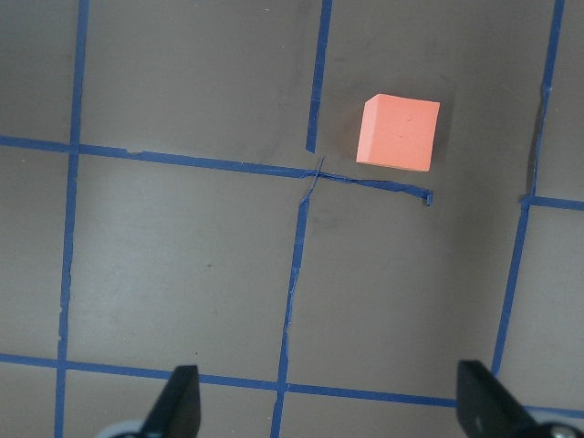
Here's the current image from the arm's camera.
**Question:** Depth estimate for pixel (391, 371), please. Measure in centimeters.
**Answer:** 48.1 centimeters

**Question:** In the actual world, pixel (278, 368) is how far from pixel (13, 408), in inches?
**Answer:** 12.1 inches

